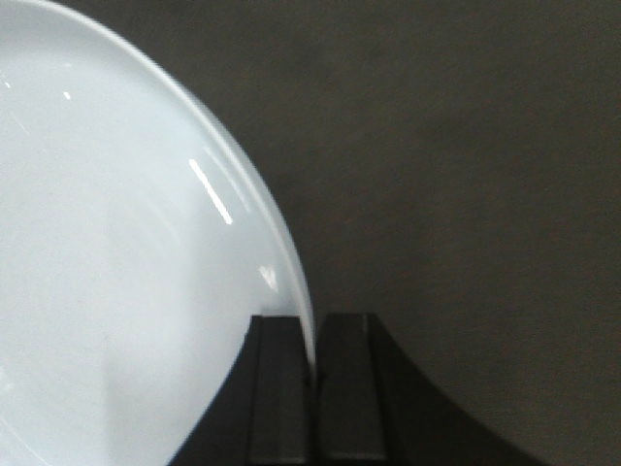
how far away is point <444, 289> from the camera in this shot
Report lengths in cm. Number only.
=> 31.5
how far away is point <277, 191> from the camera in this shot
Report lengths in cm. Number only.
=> 33.6
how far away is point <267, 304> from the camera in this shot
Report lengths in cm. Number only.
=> 13.4
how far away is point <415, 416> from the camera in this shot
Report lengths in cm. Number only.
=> 7.4
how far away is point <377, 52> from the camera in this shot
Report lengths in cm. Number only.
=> 38.8
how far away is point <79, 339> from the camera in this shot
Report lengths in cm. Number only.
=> 17.0
